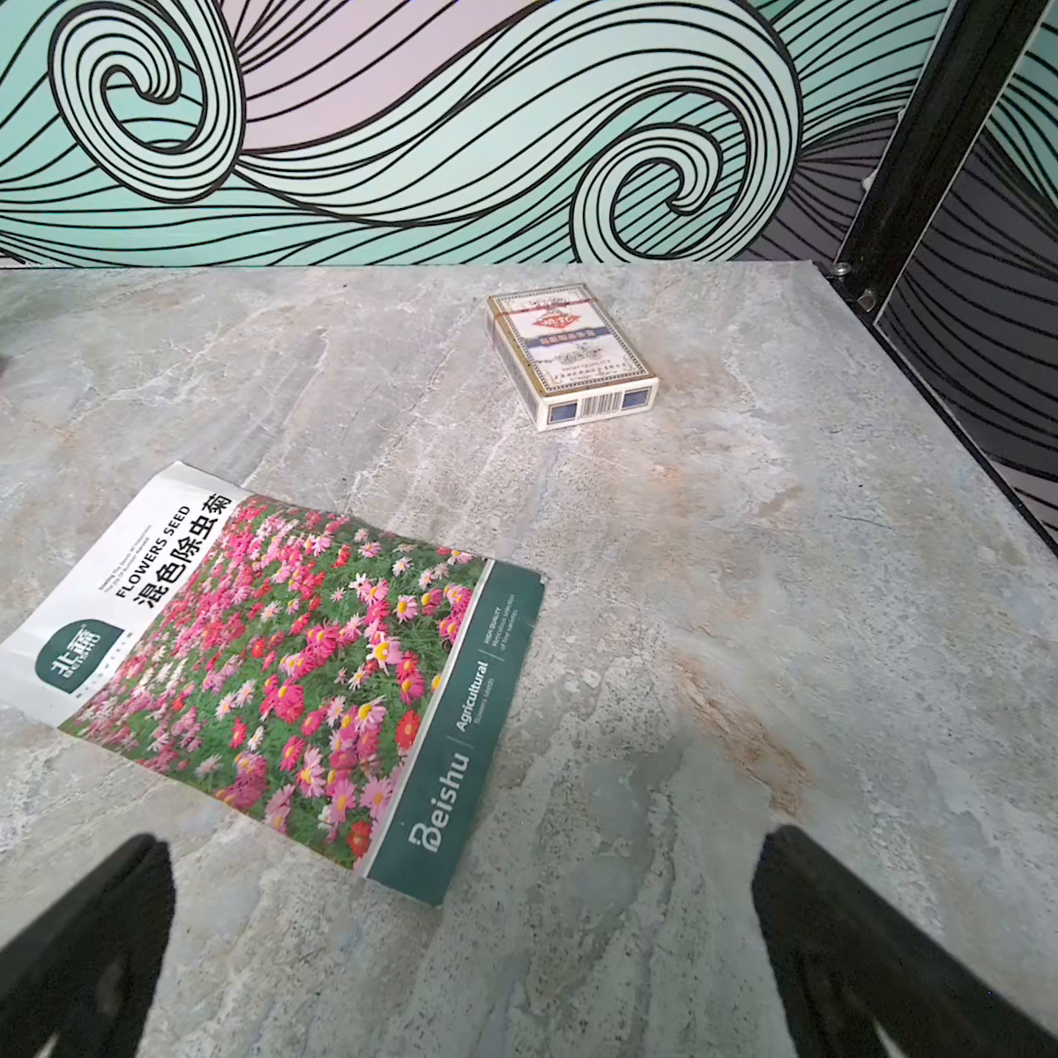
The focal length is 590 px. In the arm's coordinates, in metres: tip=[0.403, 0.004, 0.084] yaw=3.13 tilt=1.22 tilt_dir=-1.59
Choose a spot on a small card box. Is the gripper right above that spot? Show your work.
Small card box: at (577, 368)
Spot straight below the gripper: (442, 963)
Gap right in the image ≈ 0.063 m
Gap up in the image ≈ 0.224 m
Image right, in the arm's axes = (cos(yaw), sin(yaw)) = (cos(3.13), sin(3.13)) = (-1.000, 0.012)
Image up, in the arm's axes = (-sin(yaw), cos(yaw)) = (-0.012, -1.000)
Move = gap right · image right + gap up · image up = 0.063 · (-1.000, 0.012) + 0.224 · (-0.012, -1.000) = (-0.066, -0.223) m
New position = tip + move = (0.403, 0.004) + (-0.066, -0.223) = (0.337, -0.219) m
Distance to move = √((-0.066)² + (-0.223)²) = 0.233 m
Lined up (within 0.02 m)? 0.233 ≥ 0.02, so no
